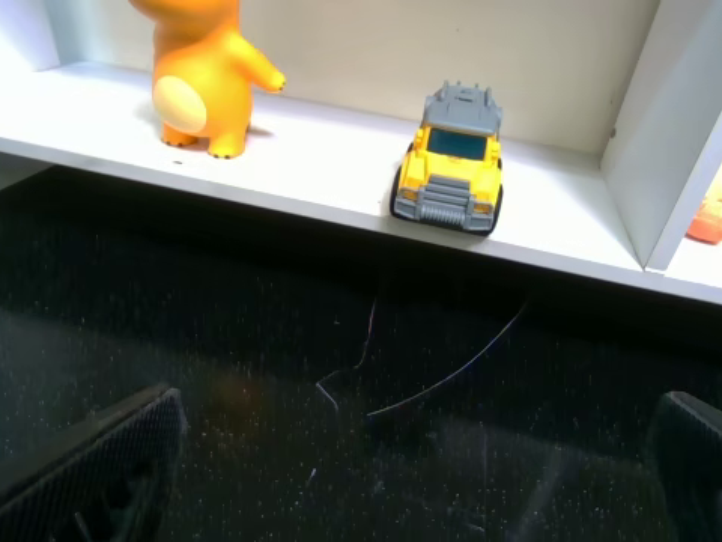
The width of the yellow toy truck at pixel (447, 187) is 5.3 centimetres.
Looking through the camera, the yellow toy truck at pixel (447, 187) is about 26.3 centimetres away.
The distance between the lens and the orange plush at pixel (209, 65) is 30.6 centimetres.
